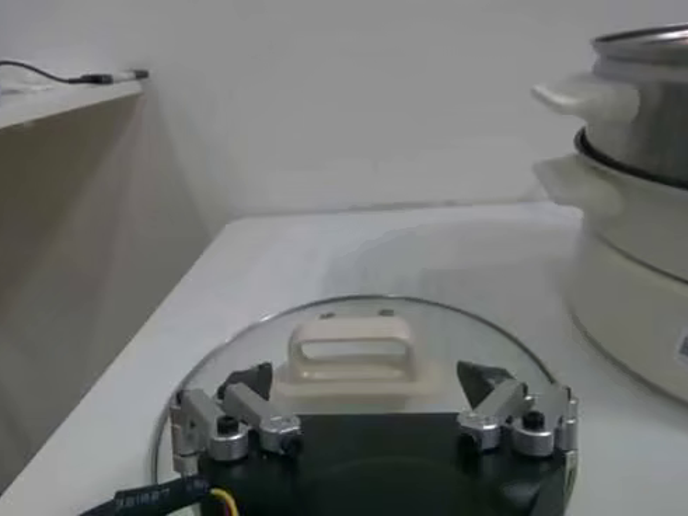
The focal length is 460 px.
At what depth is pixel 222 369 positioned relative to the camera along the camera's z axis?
14.92 inches

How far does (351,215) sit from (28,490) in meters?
0.474

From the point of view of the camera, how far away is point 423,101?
0.610 m

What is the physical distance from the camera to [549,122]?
1.975 ft

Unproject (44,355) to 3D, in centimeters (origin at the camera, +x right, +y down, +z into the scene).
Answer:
(-58.1, 18.8, 88.0)

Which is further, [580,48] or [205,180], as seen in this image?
[205,180]

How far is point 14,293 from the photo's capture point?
0.821 meters

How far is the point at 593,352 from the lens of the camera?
357mm

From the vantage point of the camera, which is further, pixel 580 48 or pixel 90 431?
pixel 580 48

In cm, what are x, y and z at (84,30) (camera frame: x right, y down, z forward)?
(-35.2, -30.9, 62.1)

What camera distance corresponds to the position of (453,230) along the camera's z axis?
22.95 inches

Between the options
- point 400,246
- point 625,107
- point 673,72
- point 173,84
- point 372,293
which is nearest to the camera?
point 673,72

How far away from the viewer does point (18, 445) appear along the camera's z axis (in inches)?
39.83

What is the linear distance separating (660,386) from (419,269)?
0.247 metres

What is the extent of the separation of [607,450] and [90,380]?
911 mm

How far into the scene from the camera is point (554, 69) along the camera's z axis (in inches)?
22.63

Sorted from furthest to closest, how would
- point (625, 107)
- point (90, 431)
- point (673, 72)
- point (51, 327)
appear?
point (51, 327) → point (90, 431) → point (625, 107) → point (673, 72)

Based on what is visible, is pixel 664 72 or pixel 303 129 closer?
pixel 664 72

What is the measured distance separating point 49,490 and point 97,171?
0.537m

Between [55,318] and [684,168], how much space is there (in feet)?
3.081

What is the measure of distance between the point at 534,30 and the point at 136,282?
2.310 ft

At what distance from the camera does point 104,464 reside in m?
0.304

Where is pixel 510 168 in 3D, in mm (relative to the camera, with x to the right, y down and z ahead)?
(229, -122, 634)
